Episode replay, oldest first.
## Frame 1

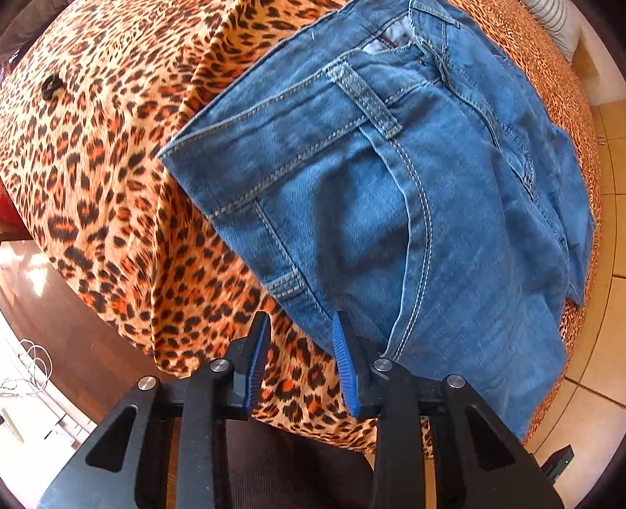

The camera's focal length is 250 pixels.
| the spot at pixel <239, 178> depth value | 122 mm |
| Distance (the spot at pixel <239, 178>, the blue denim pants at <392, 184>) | 83 mm |
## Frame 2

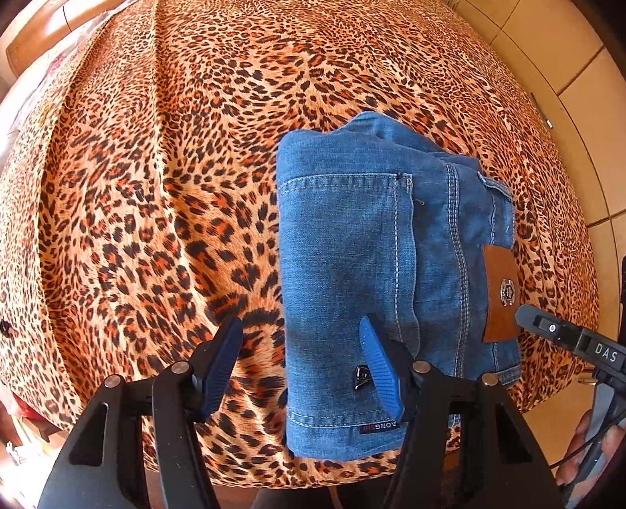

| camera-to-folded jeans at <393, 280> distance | 138 mm |
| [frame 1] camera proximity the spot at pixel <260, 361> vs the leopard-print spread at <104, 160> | the spot at pixel <260, 361> |
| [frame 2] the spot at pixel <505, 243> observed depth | 158 mm |
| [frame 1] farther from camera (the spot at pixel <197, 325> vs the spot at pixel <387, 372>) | the spot at pixel <197, 325> |
